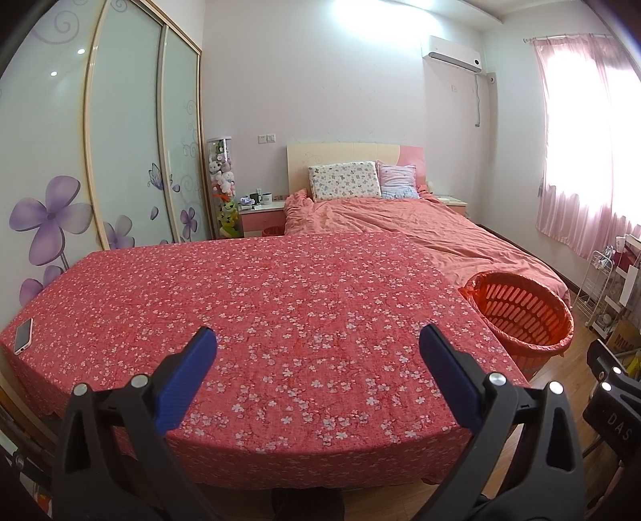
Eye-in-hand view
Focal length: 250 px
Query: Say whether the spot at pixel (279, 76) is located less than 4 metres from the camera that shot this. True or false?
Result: True
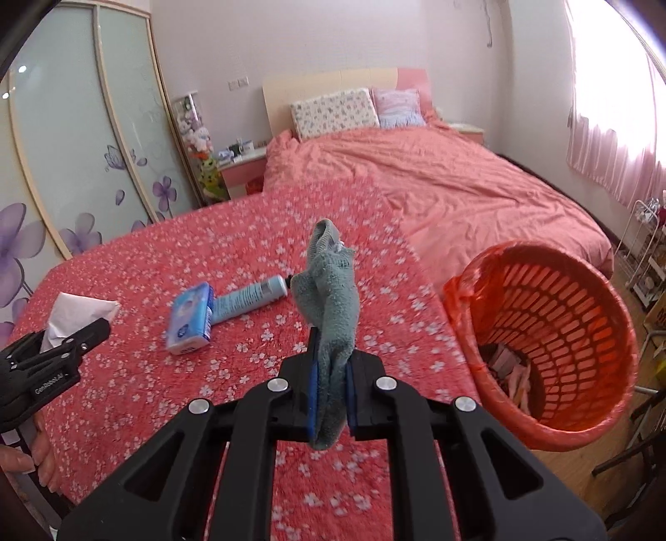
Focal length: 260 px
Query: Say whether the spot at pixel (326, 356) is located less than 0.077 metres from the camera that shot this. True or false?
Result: False
